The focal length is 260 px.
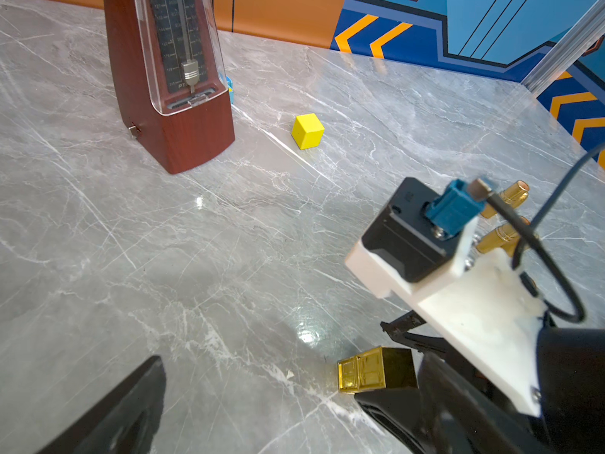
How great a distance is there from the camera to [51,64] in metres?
0.31

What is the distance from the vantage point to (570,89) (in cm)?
65.5

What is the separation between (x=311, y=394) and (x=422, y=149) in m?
0.37

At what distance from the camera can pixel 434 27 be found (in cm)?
55.9

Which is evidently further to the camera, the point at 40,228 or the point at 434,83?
the point at 434,83

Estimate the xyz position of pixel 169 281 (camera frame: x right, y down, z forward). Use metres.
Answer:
(-0.116, 0.044, 0.223)

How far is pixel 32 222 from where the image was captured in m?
0.22

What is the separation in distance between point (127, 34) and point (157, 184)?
12.2 centimetres

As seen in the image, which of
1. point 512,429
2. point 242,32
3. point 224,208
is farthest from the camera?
point 242,32

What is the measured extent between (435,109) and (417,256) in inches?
19.01

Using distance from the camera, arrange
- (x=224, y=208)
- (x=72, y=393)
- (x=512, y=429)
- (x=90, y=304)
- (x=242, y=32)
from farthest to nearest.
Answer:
1. (x=242, y=32)
2. (x=224, y=208)
3. (x=90, y=304)
4. (x=72, y=393)
5. (x=512, y=429)

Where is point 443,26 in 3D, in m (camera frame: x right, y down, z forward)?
(0.304, -0.406, 0.563)

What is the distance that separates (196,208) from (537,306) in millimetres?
269

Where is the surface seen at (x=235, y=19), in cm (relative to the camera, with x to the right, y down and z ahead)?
(-12.6, -36.2, 47.1)

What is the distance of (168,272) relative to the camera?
0.742ft

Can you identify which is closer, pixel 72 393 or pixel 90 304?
pixel 72 393

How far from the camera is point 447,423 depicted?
8.6 centimetres

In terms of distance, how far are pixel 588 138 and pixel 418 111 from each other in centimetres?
48.2

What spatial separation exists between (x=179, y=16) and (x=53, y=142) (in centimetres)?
18.5

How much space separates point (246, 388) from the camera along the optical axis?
0.20m

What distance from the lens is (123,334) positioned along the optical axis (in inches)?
7.73

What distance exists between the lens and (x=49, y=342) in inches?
7.17

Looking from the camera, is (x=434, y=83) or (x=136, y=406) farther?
(x=434, y=83)
